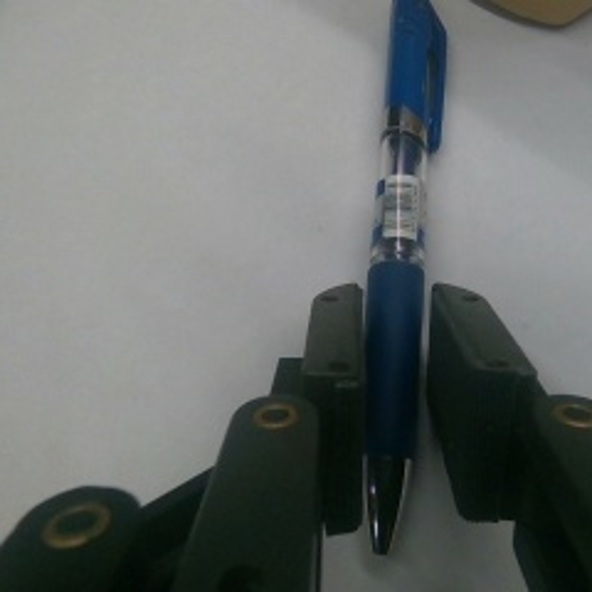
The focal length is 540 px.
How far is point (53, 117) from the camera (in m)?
0.141
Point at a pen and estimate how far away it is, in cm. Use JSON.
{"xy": [415, 33], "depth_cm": 14.0}
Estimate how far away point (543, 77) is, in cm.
14.5
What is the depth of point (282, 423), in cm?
6.4
